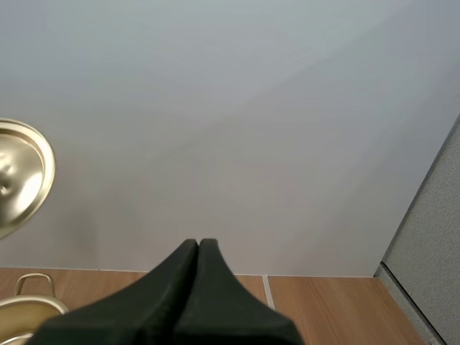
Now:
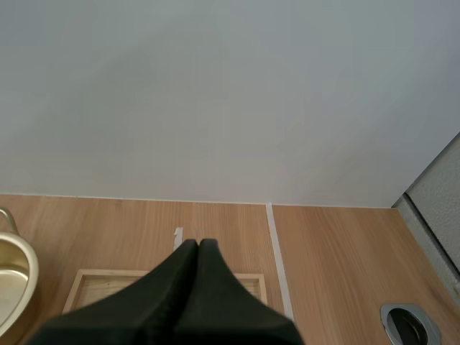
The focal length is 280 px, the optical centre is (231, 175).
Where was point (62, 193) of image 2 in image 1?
[87, 267]
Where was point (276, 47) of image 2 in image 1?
[261, 151]
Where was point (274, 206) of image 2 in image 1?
[269, 277]
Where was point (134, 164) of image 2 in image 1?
[152, 240]
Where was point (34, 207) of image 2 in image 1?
[61, 279]
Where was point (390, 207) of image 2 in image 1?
[372, 276]
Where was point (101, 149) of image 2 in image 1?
[128, 227]
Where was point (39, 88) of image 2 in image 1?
[92, 180]
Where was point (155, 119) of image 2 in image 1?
[174, 202]
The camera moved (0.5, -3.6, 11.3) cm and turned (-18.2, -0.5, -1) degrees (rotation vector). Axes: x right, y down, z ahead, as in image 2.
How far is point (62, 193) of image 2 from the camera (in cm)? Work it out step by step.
Same point in image 1: (87, 267)
Lens distortion: small
Corrected for the turn = (87, 267) rotated by (18.2, 0.5, 1) degrees = (96, 172)
Shift in x = 96 - 62 = 34 px
Pixels from centre = 96 - 231 = -135 px
Depth = (focal length * move right - pixels from centre * move ahead) / shift = (280 * 0.5 - (-135) * 11.3) / 34 = (140 - (-1525.5)) / 34 = 1665.5 / 34 = 49.0 cm
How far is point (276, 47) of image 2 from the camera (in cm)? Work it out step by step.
Same point in image 1: (261, 151)
Lens distortion: small
Corrected for the turn = (261, 151) rotated by (18.2, 0.5, 1) degrees = (267, 56)
Shift in x = 267 - 276 = -9 px, too small to triangulate
Depth by eye: about 31.0 cm
